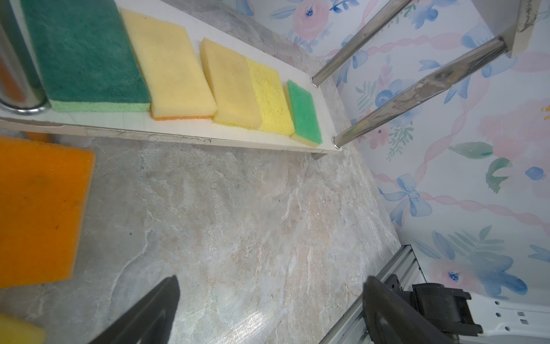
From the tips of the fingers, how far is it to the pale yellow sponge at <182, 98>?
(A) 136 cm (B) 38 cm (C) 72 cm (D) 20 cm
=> (D) 20 cm
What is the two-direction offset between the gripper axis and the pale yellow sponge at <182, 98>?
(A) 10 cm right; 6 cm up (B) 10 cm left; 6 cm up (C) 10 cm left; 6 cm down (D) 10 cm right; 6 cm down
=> (B) 10 cm left; 6 cm up
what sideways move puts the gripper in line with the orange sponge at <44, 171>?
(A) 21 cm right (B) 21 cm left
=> (B) 21 cm left
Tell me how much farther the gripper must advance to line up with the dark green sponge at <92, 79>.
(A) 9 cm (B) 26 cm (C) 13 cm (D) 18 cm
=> (C) 13 cm
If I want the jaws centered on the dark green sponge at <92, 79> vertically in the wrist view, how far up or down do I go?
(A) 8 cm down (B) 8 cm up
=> (B) 8 cm up
